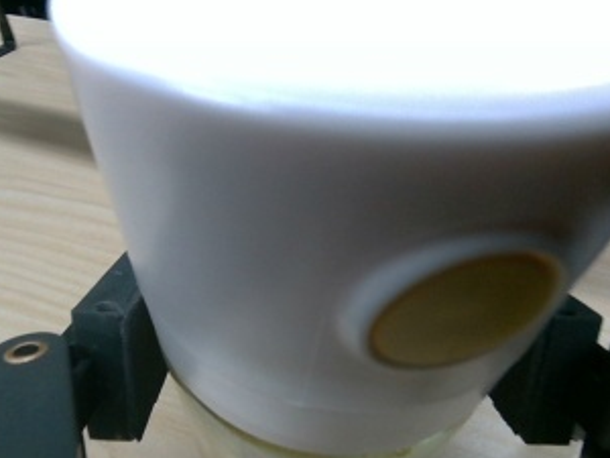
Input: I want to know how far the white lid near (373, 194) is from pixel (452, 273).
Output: 1.4 centimetres
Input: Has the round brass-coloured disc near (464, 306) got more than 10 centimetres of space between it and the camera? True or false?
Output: False.
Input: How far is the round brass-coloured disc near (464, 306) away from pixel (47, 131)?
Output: About 27.5 centimetres.
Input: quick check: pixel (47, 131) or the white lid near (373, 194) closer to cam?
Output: The nearer one is the white lid near (373, 194).
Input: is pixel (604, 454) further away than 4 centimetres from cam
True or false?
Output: True.
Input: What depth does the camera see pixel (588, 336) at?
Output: Pixel (588, 336) sits about 7.3 centimetres away.
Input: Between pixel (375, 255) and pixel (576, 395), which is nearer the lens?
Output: That would be pixel (375, 255).
